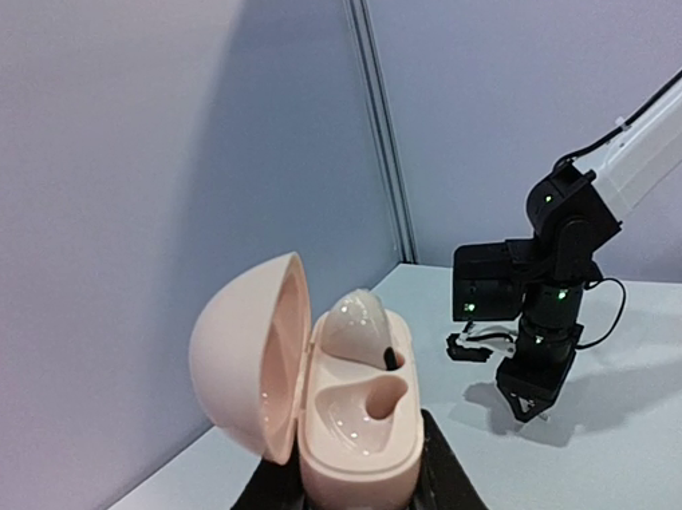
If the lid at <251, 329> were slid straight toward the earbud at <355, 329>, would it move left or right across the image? Right.
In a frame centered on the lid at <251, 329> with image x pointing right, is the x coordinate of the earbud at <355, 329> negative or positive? Positive.
